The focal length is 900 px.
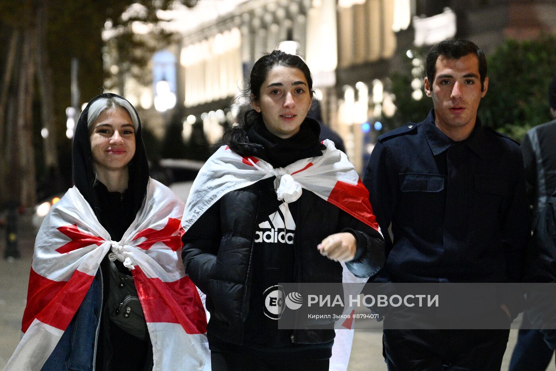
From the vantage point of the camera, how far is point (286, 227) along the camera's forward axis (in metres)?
3.80

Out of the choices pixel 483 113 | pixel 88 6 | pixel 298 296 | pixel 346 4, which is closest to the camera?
pixel 298 296

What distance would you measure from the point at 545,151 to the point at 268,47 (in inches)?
68.5

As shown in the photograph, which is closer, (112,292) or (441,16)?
(112,292)

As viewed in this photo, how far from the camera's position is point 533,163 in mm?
5246

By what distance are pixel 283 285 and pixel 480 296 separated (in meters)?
0.99

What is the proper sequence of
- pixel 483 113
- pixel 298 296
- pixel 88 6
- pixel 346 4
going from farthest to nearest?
pixel 346 4 > pixel 88 6 > pixel 483 113 > pixel 298 296

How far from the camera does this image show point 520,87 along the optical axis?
13.0 meters

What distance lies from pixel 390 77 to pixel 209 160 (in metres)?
12.4

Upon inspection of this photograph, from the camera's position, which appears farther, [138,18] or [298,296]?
[138,18]

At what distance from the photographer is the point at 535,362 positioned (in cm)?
531

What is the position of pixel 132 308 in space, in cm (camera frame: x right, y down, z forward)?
(-68, 58, 421)

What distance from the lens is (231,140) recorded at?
3.99 m

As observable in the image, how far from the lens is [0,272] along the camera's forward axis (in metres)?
14.3

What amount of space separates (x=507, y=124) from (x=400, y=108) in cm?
261

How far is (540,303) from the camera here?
174 inches

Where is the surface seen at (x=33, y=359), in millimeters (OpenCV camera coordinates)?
(-1129, 804, 4137)

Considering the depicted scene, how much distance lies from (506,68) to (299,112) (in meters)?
10.4

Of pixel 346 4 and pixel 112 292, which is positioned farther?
pixel 346 4

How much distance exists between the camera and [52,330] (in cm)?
414

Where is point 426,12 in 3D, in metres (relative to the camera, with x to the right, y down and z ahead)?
(5.17, -6.00, 31.16)

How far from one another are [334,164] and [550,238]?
1222 millimetres

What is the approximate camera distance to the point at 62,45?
1391 inches
